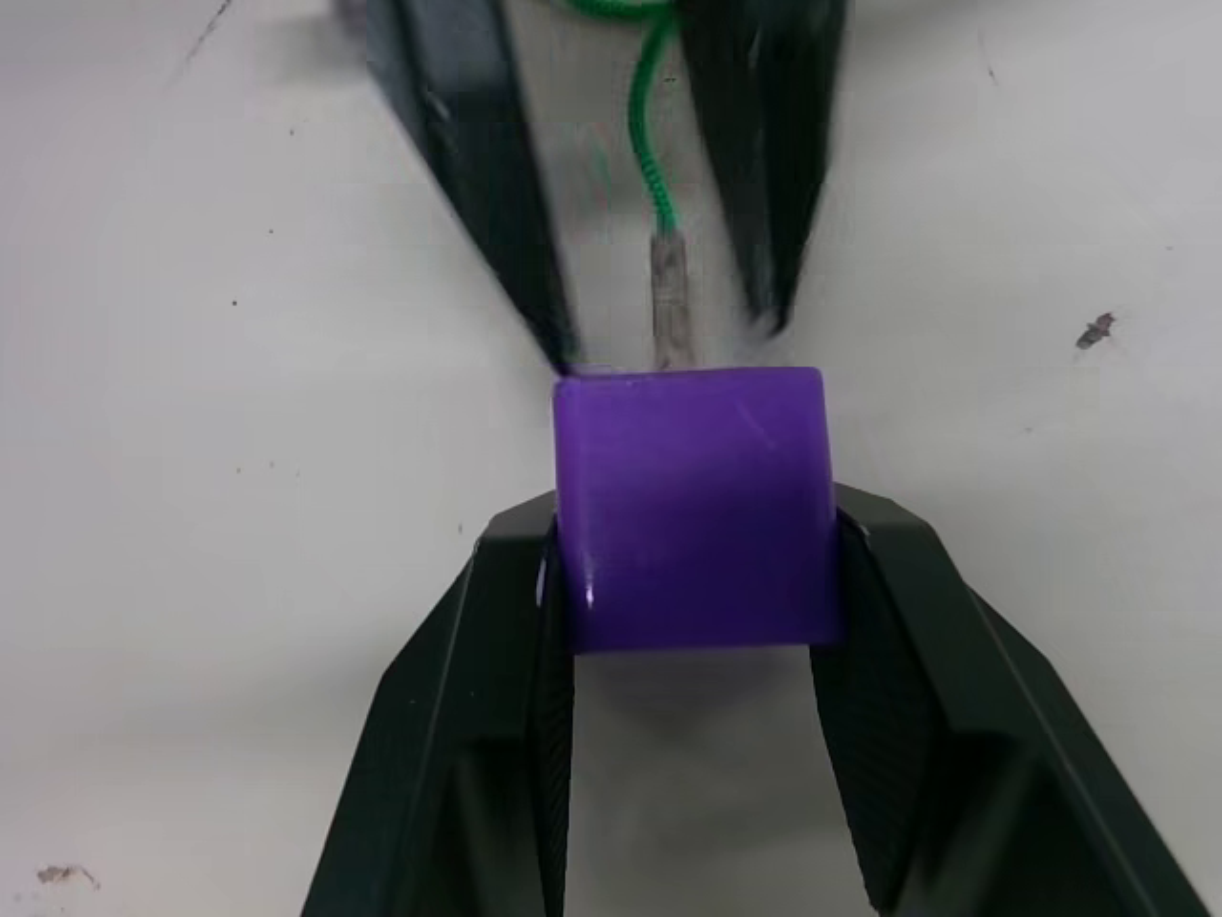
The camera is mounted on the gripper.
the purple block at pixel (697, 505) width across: 29 mm
